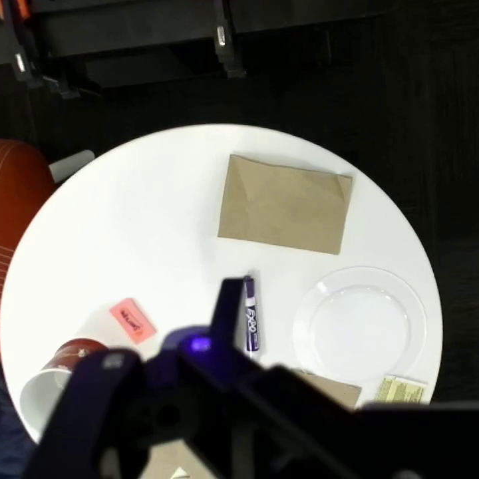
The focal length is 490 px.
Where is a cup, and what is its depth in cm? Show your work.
Pixel: (42, 391)
Endpoints: (24, 420), (86, 338)
Apparent size = √((86 - 24)² + (420 - 338)²) = 103 px
Physical size ≈ 14.4 cm
Distance = focal length × physical size / apparent size = 490 × 14.4 / 103 = 68.5 cm
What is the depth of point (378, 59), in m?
1.39
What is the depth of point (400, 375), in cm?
70.6
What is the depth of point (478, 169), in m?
1.48
